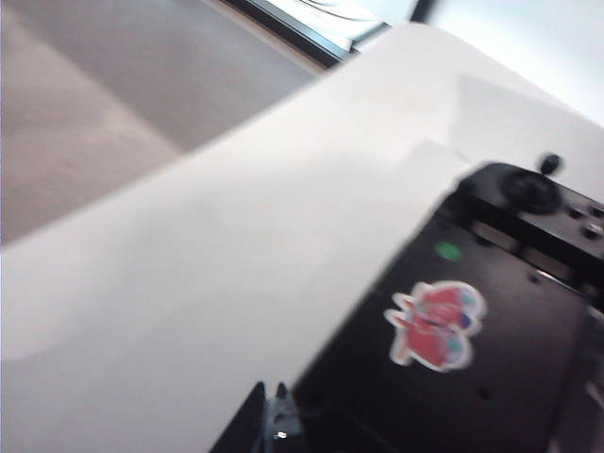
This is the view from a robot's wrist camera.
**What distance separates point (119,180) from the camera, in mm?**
1066 mm

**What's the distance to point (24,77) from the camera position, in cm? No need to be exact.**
120 cm

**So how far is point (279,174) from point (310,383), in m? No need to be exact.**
0.13 m

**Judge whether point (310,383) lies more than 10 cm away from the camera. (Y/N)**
Y

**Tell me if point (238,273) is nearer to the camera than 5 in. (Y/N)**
N

